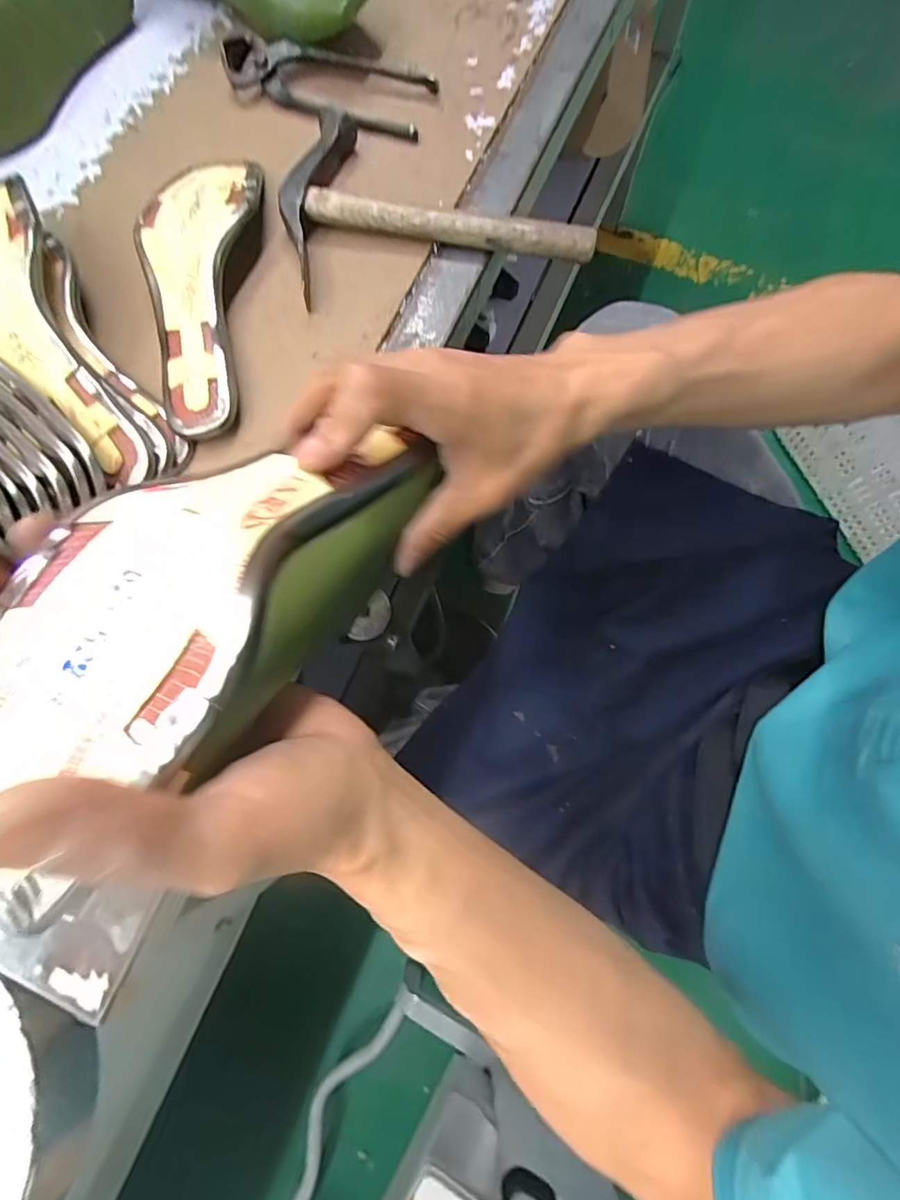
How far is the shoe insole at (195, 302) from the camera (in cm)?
37.3
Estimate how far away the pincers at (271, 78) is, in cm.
43.9
